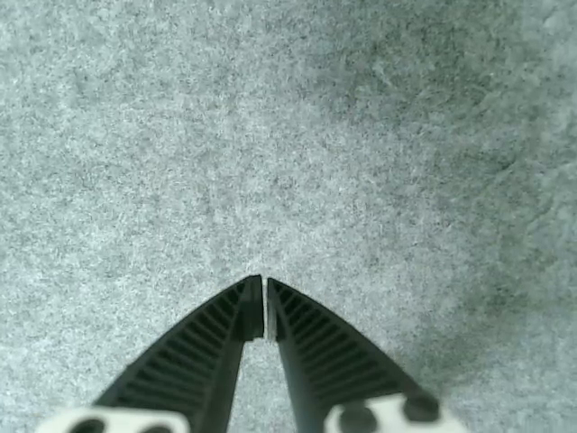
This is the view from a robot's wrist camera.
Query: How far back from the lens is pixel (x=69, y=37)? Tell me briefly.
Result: Maybe 198 mm.
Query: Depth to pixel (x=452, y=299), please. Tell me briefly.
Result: About 237 mm.
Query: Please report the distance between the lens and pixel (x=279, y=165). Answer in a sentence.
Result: It's roughly 215 mm from the lens.
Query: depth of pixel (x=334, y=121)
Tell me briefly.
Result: Estimated at 208 mm.
